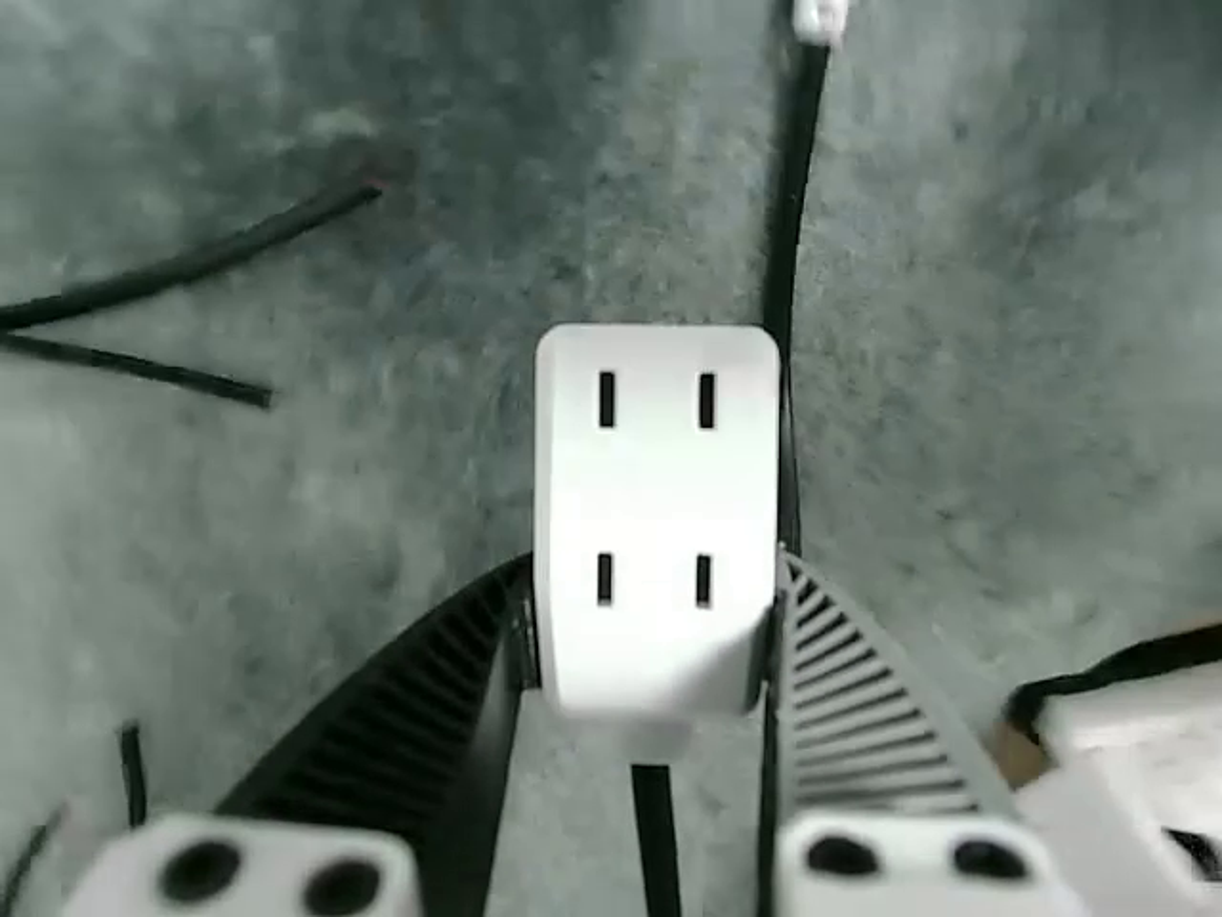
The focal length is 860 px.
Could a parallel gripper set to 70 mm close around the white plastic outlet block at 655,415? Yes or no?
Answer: yes
